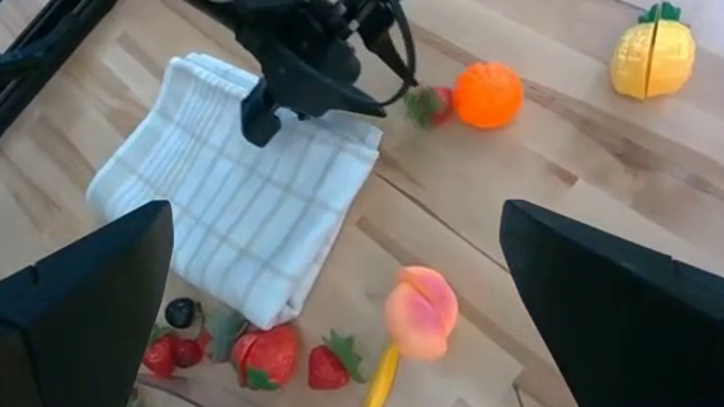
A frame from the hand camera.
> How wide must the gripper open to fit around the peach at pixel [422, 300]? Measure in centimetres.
4.7
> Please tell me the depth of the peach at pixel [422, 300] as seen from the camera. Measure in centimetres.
33.0
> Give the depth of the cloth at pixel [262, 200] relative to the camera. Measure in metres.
0.410
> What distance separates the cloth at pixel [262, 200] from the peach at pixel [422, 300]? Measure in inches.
5.9
